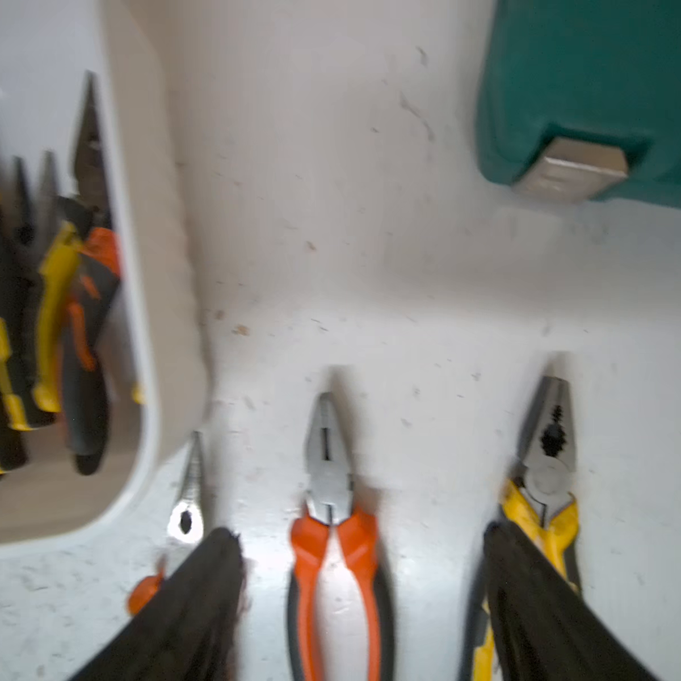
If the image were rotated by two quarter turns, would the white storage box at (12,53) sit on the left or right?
Right

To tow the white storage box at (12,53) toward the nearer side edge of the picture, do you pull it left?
Yes

